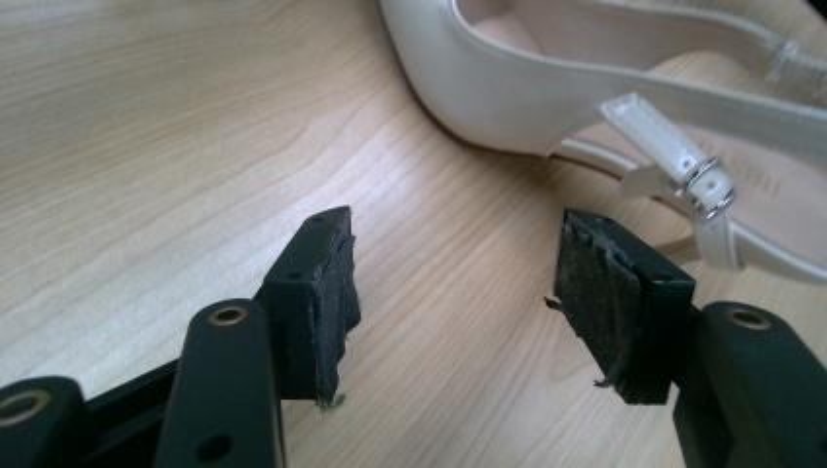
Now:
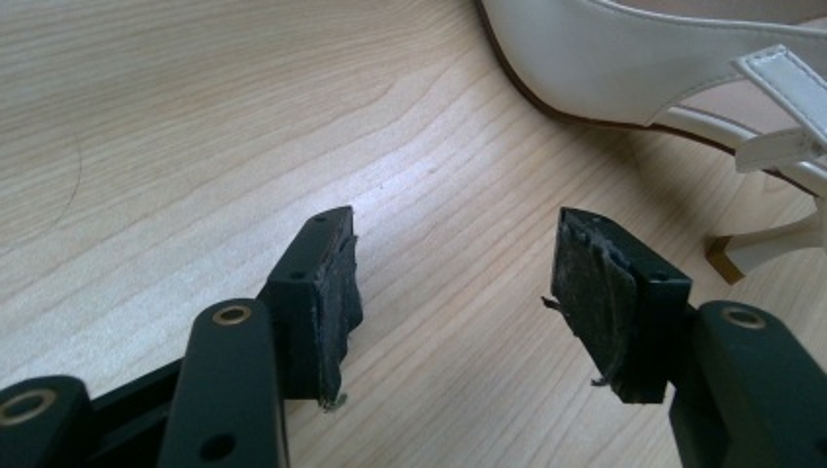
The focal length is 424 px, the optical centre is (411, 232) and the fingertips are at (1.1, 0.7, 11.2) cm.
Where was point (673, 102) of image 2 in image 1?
[565, 136]
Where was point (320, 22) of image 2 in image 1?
[231, 71]
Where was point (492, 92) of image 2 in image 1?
[407, 127]
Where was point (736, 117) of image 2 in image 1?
[619, 150]
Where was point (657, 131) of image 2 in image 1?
[558, 161]
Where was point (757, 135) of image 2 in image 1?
[637, 166]
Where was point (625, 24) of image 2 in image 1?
[513, 64]
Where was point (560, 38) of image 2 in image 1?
[462, 76]
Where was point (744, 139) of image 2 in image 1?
[627, 169]
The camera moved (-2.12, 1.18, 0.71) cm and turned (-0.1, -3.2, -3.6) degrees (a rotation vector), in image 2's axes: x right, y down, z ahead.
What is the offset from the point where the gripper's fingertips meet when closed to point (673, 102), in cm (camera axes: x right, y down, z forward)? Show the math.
Same point in image 1: (565, 136)
Lens distortion: small
Corrected for the turn = (565, 136) rotated by (0.1, 3.2, 3.6) degrees = (598, 144)
Shift in x = 598 − 673 = -75 px
Pixels from centre = 598 − 411 = 187 px
Depth = (focal length × move right − pixels from centre × move ahead) / shift = (424 × (-2.12) − 187 × 0.71) / (-75) = (-898.88 − 132.77) / (-75) = -1031.65 / (-75) = 13.8 cm
Right of the camera ≈ 8.7 cm
Down from the camera ≈ -4.3 cm
Offset = (right, down, depth) − fingertips = (8.7, -4.3, 13.8) − (1.1, 0.7, 11.2) = (7.6, -5.0, 2.6) cm
Between the fingers? no
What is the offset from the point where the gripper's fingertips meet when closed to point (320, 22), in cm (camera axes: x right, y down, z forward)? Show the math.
Same point in image 1: (231, 71)
Lens distortion: small
Corrected for the turn = (231, 71) rotated by (0.1, 3.2, 3.6) degrees = (268, 64)
Shift in x = 268 − 320 = -52 px
Pixels from centre = 268 − 411 = -143 px
Depth = (focal length × move right − pixels from centre × move ahead) / shift = (424 × (-2.12) − (-143) × 0.71) / (-52) = (-898.88 − (-101.53)) / (-52) = -797.35 / (-52) = 15.3 cm
Right of the camera = (x − centre x) × depth / focal length = (320 − 411) × 15.3 / 424 = -3.3 cm
Down from the camera = (y − centre y) × depth / focal length = (22 − 232) × 15.3 / 424 = -7.6 cm
Offset = (right, down, depth) − fingertips = (-3.3, -7.6, 15.3) − (1.1, 0.7, 11.2) = (-4.4, -8.3, 4.1) cm
Between the fingers? no
